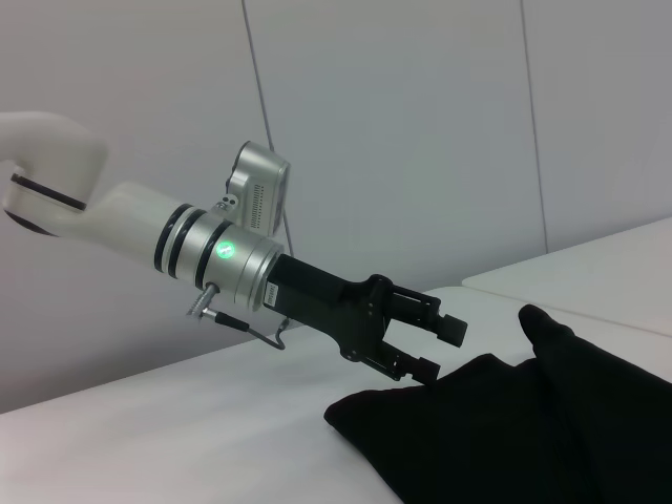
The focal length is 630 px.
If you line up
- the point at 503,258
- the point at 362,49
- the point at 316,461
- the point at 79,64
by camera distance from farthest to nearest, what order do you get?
the point at 503,258
the point at 362,49
the point at 79,64
the point at 316,461

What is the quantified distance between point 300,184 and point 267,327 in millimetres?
197

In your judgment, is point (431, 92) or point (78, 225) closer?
point (78, 225)

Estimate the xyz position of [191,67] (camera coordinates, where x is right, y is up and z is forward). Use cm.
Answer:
(-18.2, 22.4, 77.2)

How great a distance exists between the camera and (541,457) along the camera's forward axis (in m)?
0.394

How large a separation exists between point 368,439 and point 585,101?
2.416 feet

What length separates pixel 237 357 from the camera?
2.402ft

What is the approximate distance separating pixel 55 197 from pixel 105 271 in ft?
1.052

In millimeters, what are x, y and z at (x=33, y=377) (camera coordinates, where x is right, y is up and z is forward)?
(-365, -146, 756)

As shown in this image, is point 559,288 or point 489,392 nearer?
point 489,392

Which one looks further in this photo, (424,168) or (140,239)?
(424,168)

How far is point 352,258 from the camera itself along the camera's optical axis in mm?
886

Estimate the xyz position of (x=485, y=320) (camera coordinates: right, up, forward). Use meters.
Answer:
(0.158, -0.074, 0.702)

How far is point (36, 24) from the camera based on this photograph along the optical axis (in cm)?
70.6

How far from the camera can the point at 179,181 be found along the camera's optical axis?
787 millimetres

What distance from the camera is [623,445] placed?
0.399 metres

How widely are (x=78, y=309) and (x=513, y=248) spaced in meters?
0.624

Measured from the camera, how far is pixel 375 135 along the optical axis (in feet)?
2.860

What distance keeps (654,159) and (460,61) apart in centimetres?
39.3

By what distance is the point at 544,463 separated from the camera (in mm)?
386

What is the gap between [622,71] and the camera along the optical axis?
39.44 inches

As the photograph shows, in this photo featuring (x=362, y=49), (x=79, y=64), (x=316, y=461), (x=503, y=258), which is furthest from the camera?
(x=503, y=258)

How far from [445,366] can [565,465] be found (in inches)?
8.37
